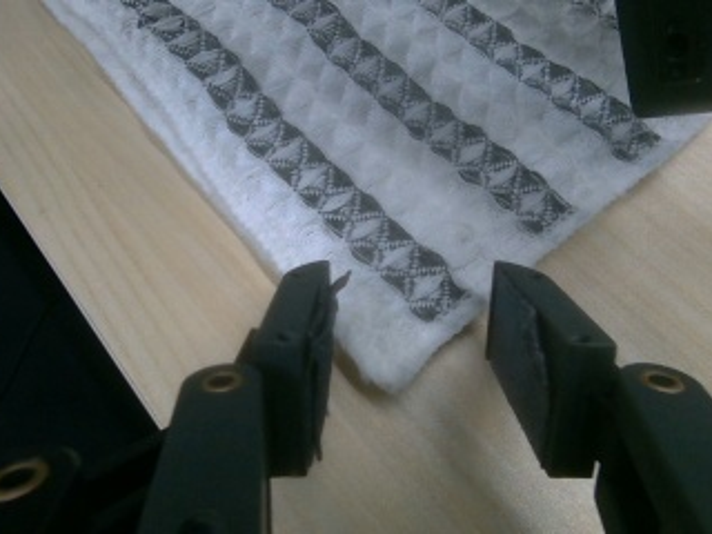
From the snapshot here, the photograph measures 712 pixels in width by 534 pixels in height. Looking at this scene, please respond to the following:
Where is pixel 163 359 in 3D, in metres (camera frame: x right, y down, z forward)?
(-0.044, 0.021, 0.113)

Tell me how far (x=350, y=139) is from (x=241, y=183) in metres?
0.03

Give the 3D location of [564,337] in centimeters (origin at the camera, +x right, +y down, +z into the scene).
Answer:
(2.9, 1.0, 6.7)

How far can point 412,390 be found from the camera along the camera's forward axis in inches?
4.29

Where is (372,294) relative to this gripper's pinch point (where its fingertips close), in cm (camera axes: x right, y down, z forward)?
(-0.7, 0.0, 0.1)

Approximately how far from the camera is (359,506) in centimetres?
10.0

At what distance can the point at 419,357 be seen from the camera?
0.354 feet

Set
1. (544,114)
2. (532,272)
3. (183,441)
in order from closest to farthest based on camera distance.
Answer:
(183,441)
(532,272)
(544,114)

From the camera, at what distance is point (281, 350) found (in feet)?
0.23

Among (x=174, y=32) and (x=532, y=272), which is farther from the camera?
(x=174, y=32)

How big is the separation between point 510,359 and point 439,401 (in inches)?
1.18

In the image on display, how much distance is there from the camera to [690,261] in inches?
4.75

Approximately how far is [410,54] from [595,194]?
0.07m

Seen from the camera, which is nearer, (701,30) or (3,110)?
(701,30)

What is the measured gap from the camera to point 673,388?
0.06 meters

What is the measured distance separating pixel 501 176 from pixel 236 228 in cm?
7.1

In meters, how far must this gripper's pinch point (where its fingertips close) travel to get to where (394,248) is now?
0.01

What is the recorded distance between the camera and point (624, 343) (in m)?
0.11

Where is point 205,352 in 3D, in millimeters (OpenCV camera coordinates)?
(-35, 20, 113)

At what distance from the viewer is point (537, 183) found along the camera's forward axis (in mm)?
126

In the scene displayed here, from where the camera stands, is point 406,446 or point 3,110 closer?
point 406,446

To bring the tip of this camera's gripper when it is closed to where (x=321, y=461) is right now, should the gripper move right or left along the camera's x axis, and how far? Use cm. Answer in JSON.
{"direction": "left", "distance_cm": 1.9}

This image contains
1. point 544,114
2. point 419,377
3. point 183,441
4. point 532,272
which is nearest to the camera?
point 183,441

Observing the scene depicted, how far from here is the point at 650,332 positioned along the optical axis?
4.46 inches

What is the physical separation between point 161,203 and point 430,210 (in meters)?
0.07

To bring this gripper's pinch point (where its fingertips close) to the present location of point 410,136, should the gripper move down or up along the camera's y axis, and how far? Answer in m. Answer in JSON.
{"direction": "up", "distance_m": 0.043}

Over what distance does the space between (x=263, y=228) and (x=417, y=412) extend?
58 millimetres
